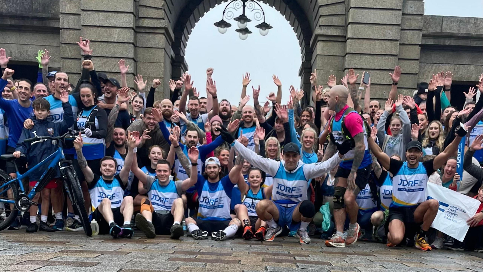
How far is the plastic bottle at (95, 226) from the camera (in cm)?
690.6
